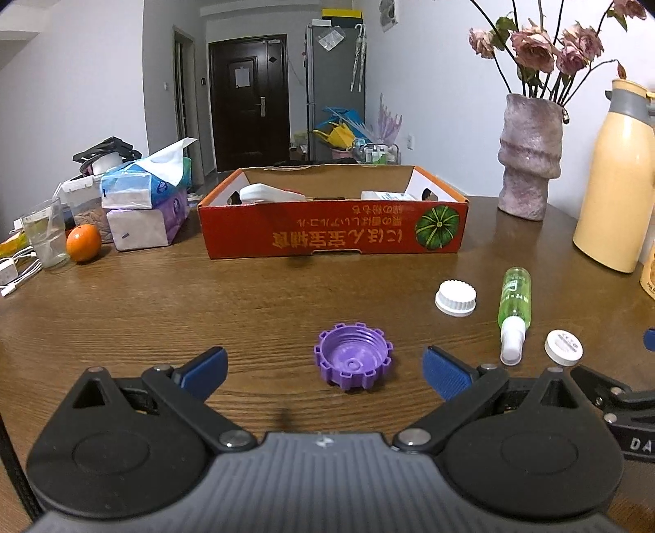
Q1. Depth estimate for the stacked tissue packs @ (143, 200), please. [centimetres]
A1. 36.9 centimetres.

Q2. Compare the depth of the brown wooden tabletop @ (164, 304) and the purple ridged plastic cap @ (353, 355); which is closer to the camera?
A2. The purple ridged plastic cap.

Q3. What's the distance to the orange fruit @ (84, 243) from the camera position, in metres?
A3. 0.364 metres.

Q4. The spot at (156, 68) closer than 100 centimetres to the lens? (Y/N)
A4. N.

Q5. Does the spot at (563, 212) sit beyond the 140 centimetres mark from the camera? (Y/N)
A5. N.

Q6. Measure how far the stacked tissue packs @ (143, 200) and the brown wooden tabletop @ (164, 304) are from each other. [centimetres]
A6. 17.9 centimetres.

